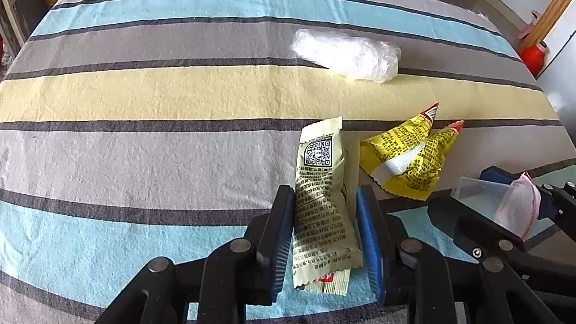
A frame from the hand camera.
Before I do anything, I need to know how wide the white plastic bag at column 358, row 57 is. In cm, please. 2.6cm
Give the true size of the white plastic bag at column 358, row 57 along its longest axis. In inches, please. 2.9in
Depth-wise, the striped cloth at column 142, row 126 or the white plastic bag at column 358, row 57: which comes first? the striped cloth
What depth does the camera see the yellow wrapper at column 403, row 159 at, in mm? 143mm
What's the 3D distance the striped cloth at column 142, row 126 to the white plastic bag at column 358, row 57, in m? 0.141m
